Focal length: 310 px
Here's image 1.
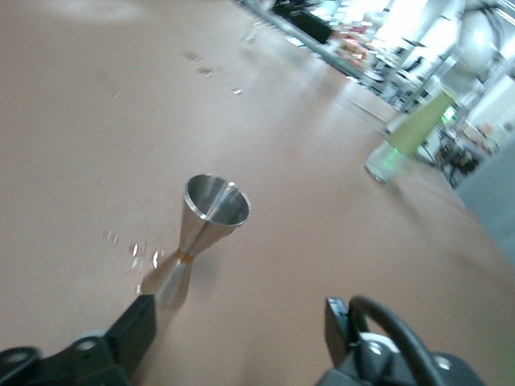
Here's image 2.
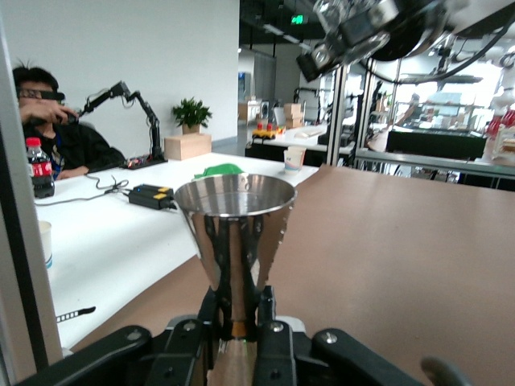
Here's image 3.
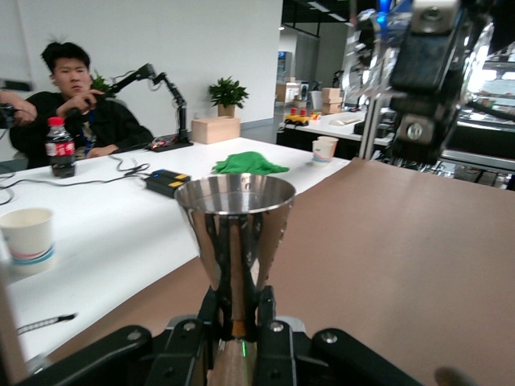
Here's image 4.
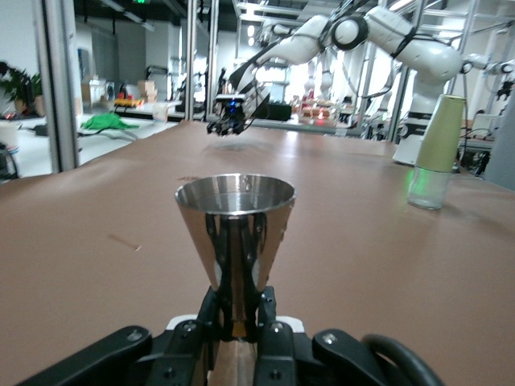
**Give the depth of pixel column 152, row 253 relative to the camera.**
Roughly 387 mm.

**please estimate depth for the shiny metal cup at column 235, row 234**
Roughly 103 mm.

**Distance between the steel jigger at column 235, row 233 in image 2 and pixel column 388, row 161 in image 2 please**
Roughly 1809 mm.

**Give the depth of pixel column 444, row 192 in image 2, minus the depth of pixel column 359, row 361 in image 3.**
941 mm.

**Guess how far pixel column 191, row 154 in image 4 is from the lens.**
Roughly 967 mm.

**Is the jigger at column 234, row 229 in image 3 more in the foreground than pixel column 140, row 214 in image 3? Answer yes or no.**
Yes.

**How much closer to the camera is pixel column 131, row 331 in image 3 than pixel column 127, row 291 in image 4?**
202 mm.

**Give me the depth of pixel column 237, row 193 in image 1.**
Roughly 227 mm.

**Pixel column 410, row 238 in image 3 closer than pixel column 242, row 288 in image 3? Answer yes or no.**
No.

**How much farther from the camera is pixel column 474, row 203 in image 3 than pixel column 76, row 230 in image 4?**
452 mm.

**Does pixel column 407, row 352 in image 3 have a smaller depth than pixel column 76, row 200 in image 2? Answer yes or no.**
Yes.

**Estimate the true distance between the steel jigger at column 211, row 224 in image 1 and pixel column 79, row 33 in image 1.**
Roughly 535 mm.

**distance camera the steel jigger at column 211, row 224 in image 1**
Roughly 197 mm.

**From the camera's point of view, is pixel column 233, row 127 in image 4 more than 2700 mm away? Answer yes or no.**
No.

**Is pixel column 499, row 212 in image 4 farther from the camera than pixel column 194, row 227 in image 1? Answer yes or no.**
Yes.

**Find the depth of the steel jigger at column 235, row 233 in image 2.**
Roughly 107 mm.

